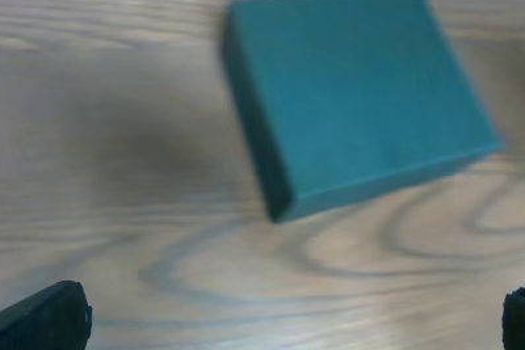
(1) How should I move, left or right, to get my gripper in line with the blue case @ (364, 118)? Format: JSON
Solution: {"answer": "right"}
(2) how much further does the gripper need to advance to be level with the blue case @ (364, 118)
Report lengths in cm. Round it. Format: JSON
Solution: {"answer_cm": 25}
